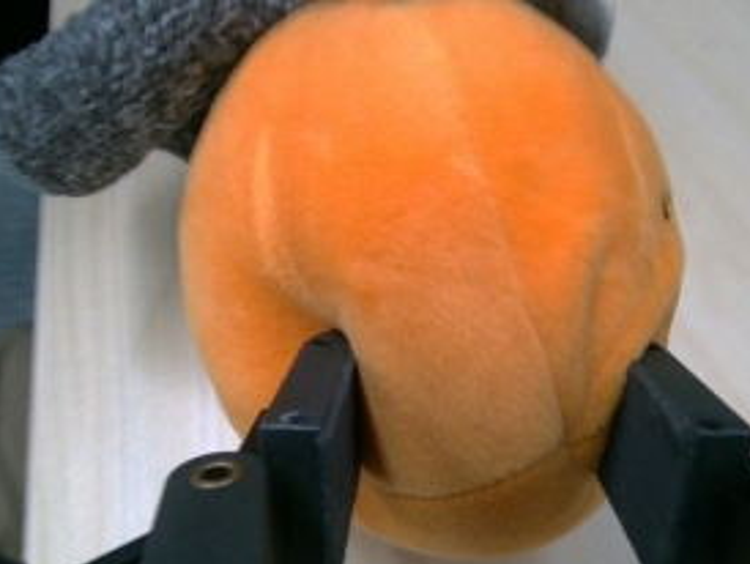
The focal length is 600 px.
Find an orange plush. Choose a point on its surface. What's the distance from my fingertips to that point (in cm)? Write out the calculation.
Where the fingertips would meet: at (465, 363), depth ≈ 11.2 cm
Orange plush: at (428, 212), depth ≈ 8.1 cm
Forward = object depth − fingertip depth = 8.1 − 11.2 = -3.1 cm
Right of the fingertips ≈ -0.7 cm
Down from the fingertips ≈ -2.2 cm
Distance = √(forward² + right² + down²) = √((-3.1)² + (-0.7)² + (-2.2)²) = 3.9 cm
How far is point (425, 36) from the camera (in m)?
0.09
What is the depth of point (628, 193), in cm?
8.6
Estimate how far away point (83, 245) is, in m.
0.23
